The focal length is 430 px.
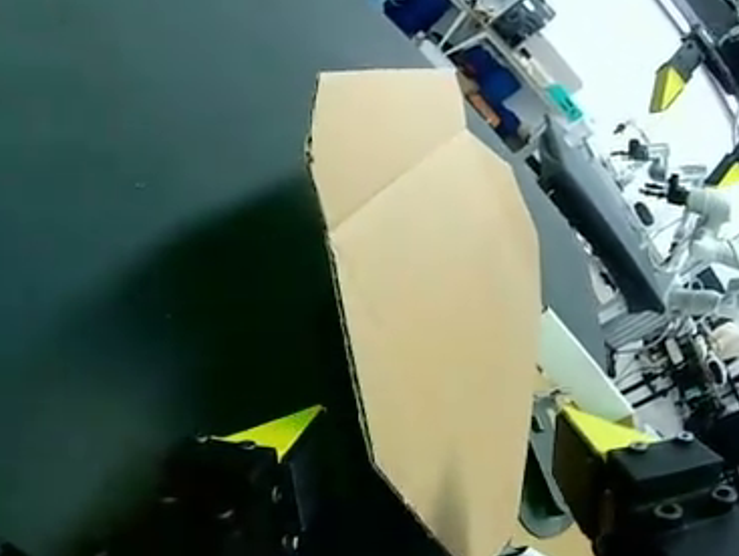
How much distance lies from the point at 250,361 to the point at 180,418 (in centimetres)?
4.0

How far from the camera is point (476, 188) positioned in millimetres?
210

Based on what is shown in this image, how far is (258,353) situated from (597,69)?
193.75 inches

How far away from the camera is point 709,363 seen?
5.362 feet

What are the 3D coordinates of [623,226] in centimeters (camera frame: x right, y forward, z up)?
(100.9, 147.9, 20.3)

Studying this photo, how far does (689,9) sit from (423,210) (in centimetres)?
497.2

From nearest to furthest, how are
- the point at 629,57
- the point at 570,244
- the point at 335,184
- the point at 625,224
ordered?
the point at 335,184, the point at 570,244, the point at 625,224, the point at 629,57

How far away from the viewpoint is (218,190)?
0.648 ft

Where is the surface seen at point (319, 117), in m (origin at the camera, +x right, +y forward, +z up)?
(-0.013, 0.098, 0.038)

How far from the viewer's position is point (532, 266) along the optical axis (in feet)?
0.89

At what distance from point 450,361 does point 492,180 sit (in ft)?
0.48

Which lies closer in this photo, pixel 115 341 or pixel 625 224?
pixel 115 341

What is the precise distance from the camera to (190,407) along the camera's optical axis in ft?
0.44

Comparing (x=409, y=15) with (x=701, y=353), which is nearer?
(x=701, y=353)

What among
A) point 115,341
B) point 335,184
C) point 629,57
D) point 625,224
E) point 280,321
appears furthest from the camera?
point 629,57

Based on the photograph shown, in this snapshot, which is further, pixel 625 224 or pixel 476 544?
pixel 625 224

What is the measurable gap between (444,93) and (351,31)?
1.169 ft

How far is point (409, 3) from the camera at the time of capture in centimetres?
369.5

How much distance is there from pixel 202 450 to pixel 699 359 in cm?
228.7

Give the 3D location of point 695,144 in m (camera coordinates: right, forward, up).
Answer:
(3.656, 3.619, 1.535)

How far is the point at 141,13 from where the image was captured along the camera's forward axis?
0.22 m

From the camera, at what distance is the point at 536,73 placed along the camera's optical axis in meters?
3.85

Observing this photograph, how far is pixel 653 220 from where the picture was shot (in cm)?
345.4
